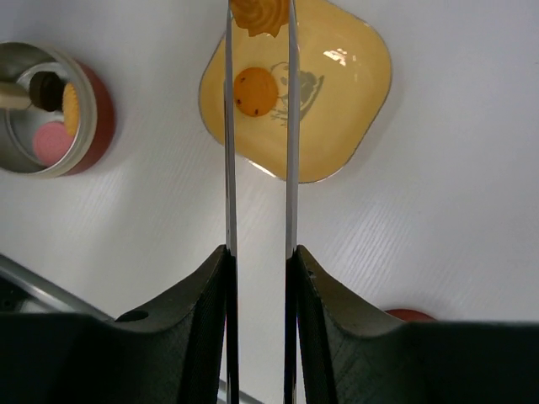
| depth of the yellow dish | 0.30 metres. |
| the round orange cookie span across | 0.04 metres. |
| the round orange cookie distance from lens | 0.30 metres. |
